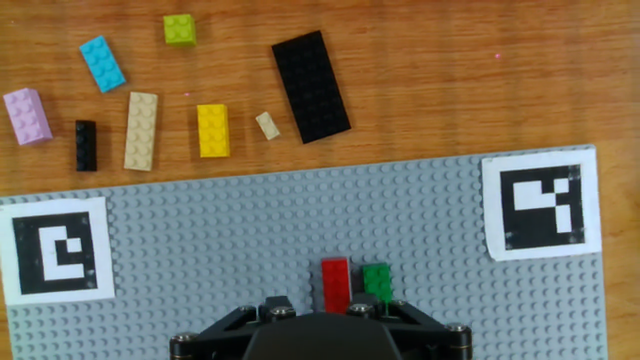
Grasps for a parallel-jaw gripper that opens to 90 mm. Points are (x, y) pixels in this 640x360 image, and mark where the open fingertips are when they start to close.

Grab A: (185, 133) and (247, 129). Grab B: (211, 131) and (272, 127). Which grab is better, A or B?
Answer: A

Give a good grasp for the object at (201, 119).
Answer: [[185, 132], [246, 131]]

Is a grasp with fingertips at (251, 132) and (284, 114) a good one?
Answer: Yes

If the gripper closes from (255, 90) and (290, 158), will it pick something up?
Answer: Yes

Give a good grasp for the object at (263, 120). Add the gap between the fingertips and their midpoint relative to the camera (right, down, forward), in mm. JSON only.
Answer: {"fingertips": [[248, 138], [289, 114]], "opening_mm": 30, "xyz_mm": [-35, -38, 285]}

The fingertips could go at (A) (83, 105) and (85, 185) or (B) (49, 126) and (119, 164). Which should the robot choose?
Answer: A

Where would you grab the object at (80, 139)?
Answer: [[63, 145], [113, 146]]

